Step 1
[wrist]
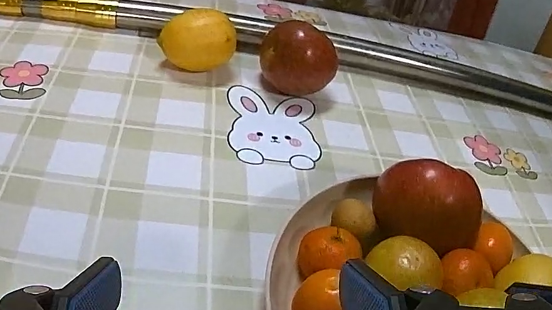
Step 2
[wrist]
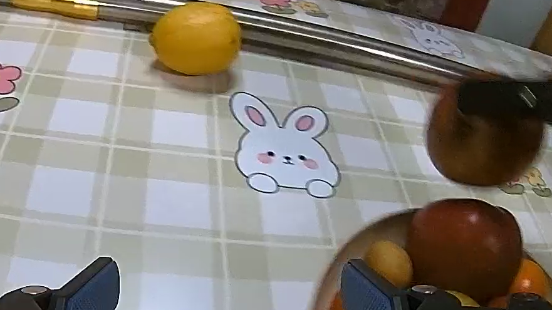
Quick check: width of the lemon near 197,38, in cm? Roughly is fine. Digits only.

6

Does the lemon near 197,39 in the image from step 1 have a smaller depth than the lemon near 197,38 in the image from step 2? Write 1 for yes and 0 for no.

0

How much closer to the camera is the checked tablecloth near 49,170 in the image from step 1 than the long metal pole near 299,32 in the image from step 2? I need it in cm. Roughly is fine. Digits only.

10

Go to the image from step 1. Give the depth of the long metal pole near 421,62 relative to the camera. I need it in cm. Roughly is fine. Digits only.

44

